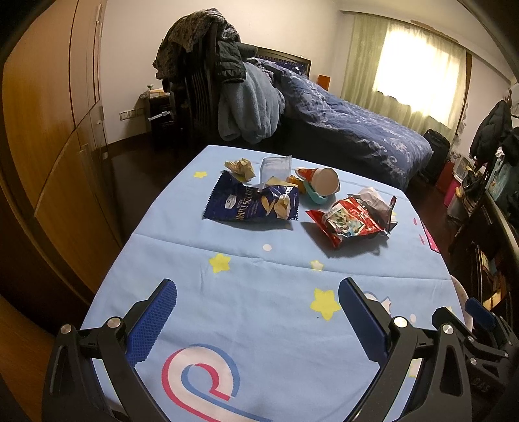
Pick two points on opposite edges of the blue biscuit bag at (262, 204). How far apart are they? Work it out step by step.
Actual size: about 13.3 cm
Endpoints: (210, 193), (297, 212)
Size in the image = sqrt((297 - 210)^2 + (212 - 193)^2) = 89 px
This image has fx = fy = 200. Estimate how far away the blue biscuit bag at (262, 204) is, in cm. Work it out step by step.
Depth = focal length * actual size / size in the image = 200 * 13.3 / 89 = 29.9 cm
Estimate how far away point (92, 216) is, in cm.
41.2
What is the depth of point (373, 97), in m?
2.364
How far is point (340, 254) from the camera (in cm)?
26.5
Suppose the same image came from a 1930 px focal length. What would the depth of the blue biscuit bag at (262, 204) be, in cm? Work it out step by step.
Depth = focal length * actual size / size in the image = 1930 * 13.3 / 89 = 288.4 cm
